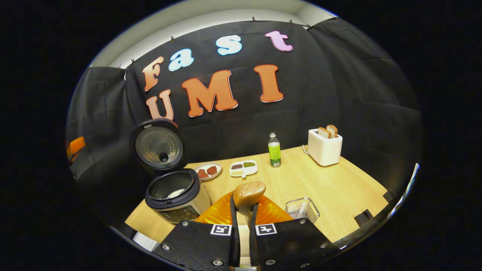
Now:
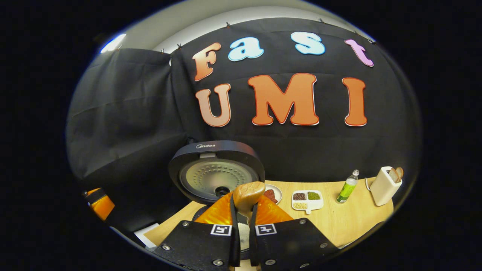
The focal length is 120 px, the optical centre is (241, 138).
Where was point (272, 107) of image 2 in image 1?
[201, 101]
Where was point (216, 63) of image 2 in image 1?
[160, 74]
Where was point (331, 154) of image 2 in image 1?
[258, 128]
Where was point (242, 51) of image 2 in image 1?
[178, 62]
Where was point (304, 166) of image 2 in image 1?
[238, 142]
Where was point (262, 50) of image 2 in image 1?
[192, 59]
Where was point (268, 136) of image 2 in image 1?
[202, 124]
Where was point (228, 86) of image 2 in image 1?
[168, 91]
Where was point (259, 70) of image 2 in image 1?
[190, 75]
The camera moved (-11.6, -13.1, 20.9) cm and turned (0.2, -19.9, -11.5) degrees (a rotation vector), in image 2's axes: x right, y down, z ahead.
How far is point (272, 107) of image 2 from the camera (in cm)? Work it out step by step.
In image 1: (201, 101)
Lens distortion: too large to triangulate
Estimated depth ≈ 62.6 cm
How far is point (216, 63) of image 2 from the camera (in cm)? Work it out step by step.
In image 1: (160, 74)
Lens distortion: too large to triangulate
Estimated depth ≈ 67.0 cm
